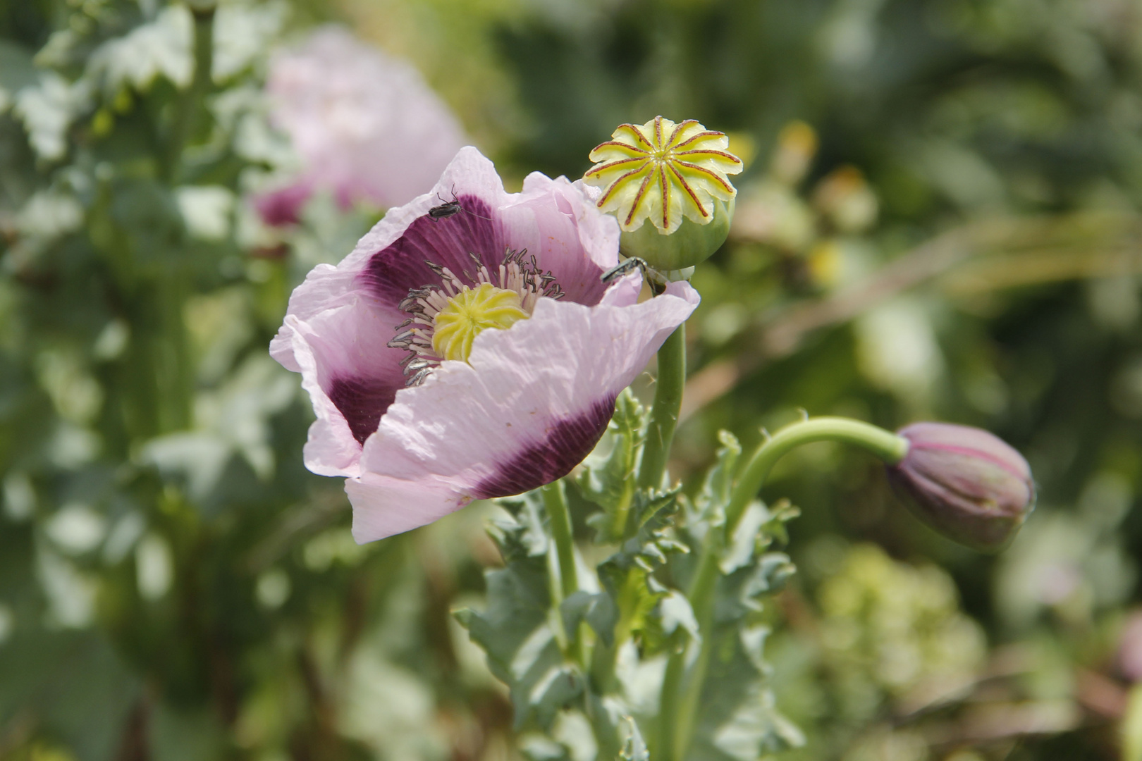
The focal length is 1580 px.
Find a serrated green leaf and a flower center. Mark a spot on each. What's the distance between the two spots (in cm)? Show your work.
Serrated green leaf: pixel (523, 619), depth ≈ 26.4 cm
Flower center: pixel (469, 311), depth ≈ 24.7 cm
Offset in the image plane ≈ 5.2 cm
Depth offset = 26.4 - 24.7 = 1.7 cm
Distance = √(offset in the image plane² + depth offset²) = √(5.2² + 1.7²) = 5.5 cm
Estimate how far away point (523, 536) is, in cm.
25.9
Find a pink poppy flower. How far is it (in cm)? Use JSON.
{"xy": [469, 346], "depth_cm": 24.5}
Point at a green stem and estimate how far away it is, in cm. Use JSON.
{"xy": [808, 436], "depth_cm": 25.0}
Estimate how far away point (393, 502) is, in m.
0.222
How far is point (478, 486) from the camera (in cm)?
22.8
